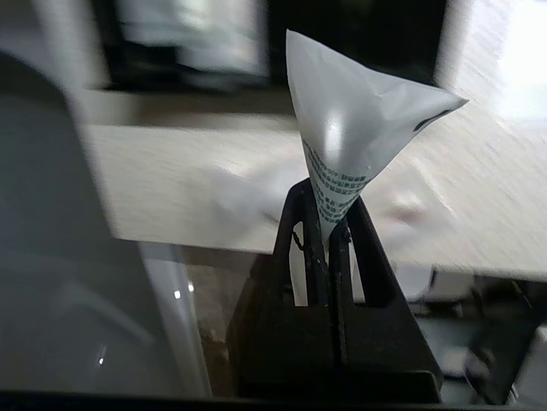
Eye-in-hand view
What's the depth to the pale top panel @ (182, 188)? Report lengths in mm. 326 millimeters or so.
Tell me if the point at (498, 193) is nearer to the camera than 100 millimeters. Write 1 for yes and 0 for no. 0
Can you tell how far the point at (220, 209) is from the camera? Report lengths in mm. Roughly 329 millimeters from the viewpoint.
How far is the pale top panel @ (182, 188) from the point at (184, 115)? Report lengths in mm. About 66 millimeters.
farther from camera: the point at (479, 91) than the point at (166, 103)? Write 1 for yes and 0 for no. 0
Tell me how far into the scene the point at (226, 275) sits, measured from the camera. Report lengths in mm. About 719 millimeters.
